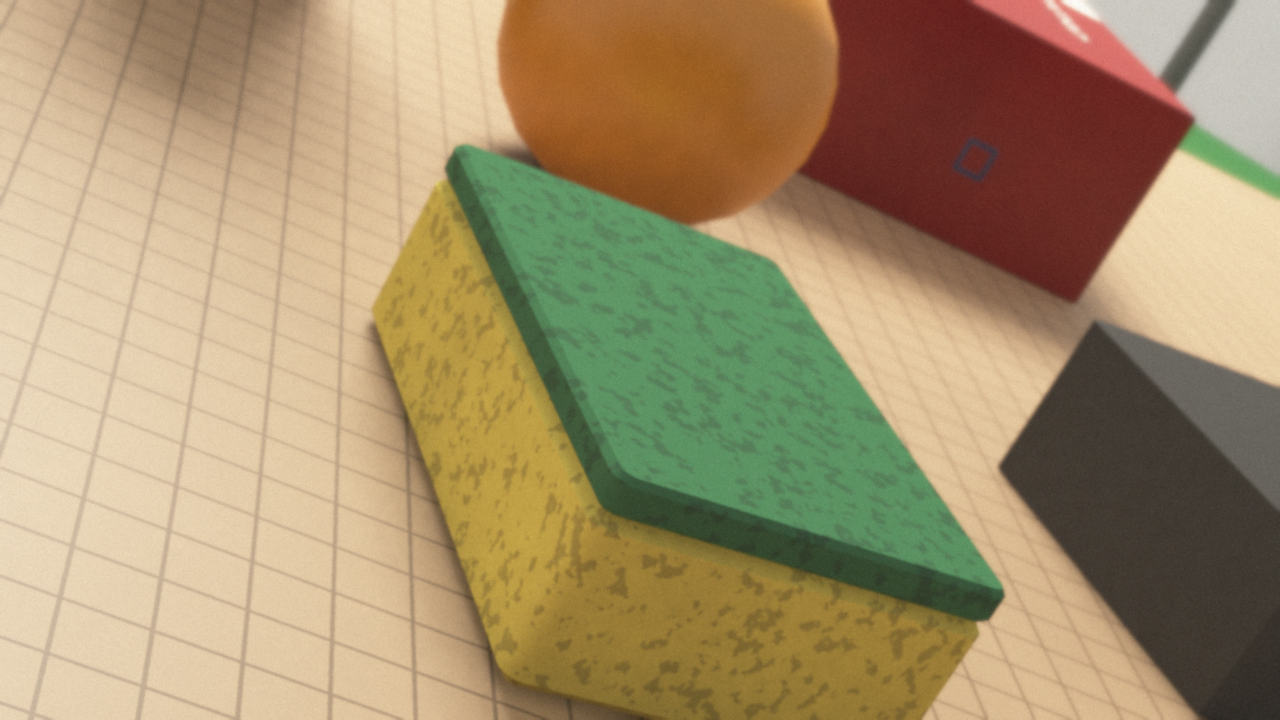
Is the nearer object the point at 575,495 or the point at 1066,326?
the point at 575,495

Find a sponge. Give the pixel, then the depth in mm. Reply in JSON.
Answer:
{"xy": [665, 465], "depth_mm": 277}

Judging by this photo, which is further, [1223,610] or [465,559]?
[1223,610]

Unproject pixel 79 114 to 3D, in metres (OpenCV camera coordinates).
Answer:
(-0.099, -0.043, 0.375)

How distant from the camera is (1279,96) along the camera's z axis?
116.70 inches

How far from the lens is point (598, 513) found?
0.27 meters

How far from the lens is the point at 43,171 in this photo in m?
0.35

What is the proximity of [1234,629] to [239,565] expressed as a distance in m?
0.20

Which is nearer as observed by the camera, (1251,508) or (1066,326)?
(1251,508)

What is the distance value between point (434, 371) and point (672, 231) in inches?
2.25

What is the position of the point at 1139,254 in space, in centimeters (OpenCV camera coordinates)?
(16.9, -3.6, 71.7)

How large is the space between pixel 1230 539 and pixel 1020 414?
107 mm

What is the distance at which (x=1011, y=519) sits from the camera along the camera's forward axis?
43.2cm

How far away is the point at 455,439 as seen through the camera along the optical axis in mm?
314

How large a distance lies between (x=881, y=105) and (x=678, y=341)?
274 mm

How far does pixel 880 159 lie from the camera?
1.919 ft

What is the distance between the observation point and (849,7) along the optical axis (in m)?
0.56

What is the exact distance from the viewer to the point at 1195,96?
301.2cm
